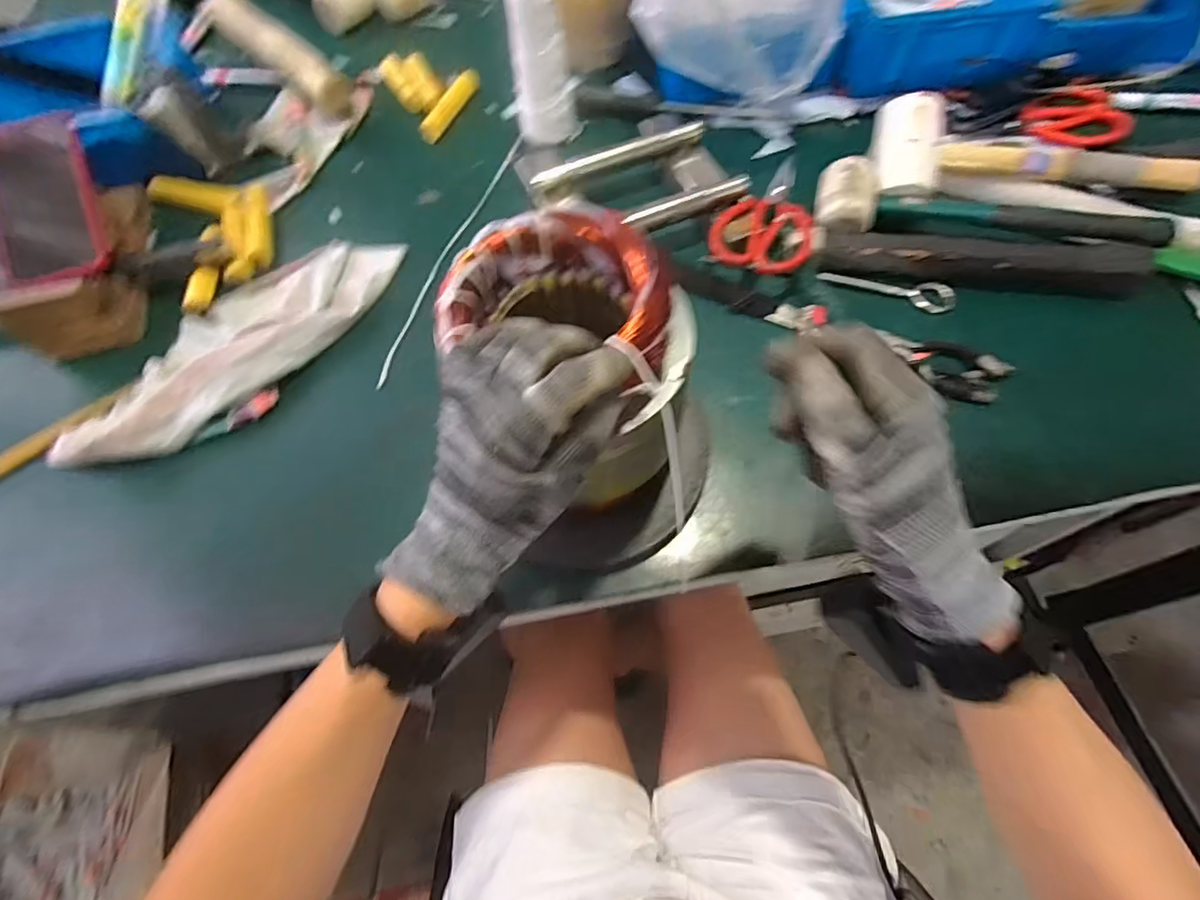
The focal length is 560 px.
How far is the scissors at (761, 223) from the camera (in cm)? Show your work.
Edge pixels: (789, 156), (789, 274)
Real size across the view ≈ 11.2 cm
Size in pixels = 274 - 156 = 118 px
Distance = focal length × real size / size in pixels = 560 × 11.2 / 118 = 53.2 cm
